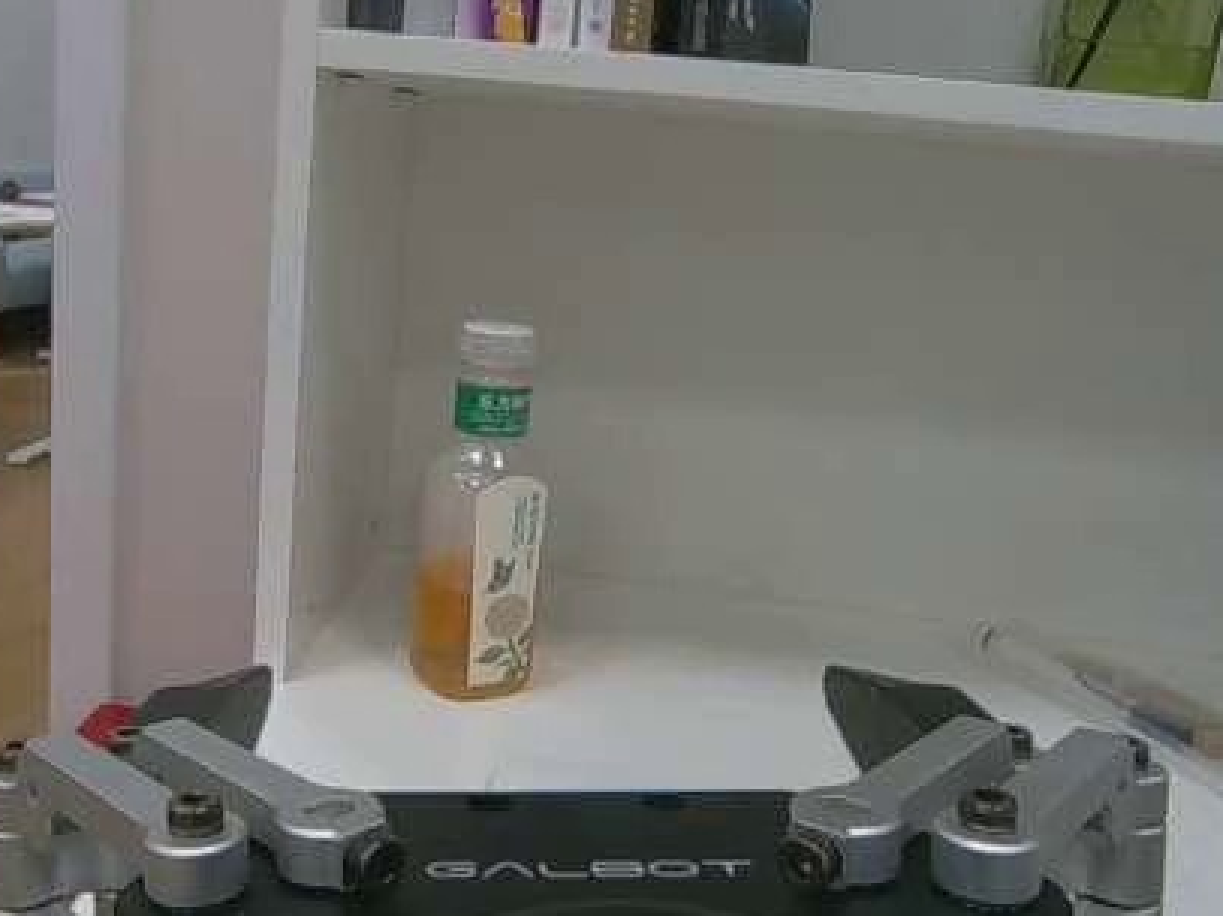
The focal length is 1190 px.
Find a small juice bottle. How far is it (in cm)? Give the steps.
Position in the image: (480, 519)
Endpoints: (465, 699), (501, 324)
Size in pixels = √((501 - 465)² + (699 - 324)²) = 377 px
True size ≈ 20.4 cm
Depth = focal length × true size / size in pixels = 1190 × 20.4 / 377 = 64.4 cm
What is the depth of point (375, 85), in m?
0.70
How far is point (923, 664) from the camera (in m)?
0.76
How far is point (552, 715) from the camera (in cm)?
64.6
